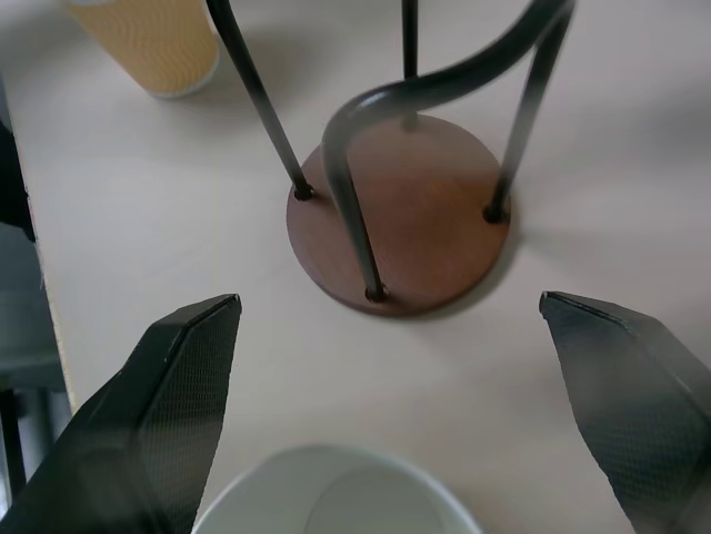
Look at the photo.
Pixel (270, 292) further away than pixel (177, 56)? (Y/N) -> N
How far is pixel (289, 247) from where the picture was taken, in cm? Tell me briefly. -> Estimated at 21.2 cm.
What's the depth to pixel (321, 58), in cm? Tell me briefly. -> Estimated at 25.0 cm.
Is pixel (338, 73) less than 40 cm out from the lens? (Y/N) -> Y
